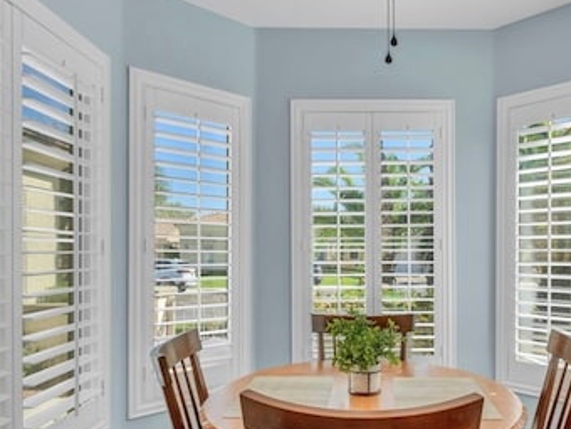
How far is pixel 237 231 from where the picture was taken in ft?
11.0

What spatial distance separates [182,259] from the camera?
3.16m

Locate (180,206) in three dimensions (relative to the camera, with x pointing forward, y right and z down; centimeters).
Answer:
(318, -58, -4)

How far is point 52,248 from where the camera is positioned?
239 centimetres

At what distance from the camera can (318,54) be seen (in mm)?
3521

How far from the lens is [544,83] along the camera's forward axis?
3049 millimetres

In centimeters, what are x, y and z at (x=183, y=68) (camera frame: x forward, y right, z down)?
(330, -56, -83)

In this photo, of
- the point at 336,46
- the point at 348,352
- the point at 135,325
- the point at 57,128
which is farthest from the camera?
the point at 336,46

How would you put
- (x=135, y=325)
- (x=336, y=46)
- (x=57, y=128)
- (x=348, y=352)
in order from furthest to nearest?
1. (x=336, y=46)
2. (x=135, y=325)
3. (x=57, y=128)
4. (x=348, y=352)

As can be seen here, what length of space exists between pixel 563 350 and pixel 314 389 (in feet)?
3.28

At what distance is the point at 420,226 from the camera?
3299 millimetres

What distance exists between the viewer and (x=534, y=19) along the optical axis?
3.12m

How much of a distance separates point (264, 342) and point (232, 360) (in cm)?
24

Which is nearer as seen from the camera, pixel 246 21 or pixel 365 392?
pixel 365 392

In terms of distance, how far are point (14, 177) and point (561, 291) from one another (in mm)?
2701

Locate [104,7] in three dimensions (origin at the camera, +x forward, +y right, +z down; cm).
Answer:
(292, -86, -101)

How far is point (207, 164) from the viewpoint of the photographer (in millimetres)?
3334

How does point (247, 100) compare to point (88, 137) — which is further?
point (247, 100)

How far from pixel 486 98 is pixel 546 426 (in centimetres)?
213

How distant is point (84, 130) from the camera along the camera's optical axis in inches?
106

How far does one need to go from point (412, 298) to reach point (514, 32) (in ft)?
5.87

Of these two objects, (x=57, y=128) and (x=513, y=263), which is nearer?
(x=57, y=128)

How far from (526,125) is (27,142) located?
8.55 ft
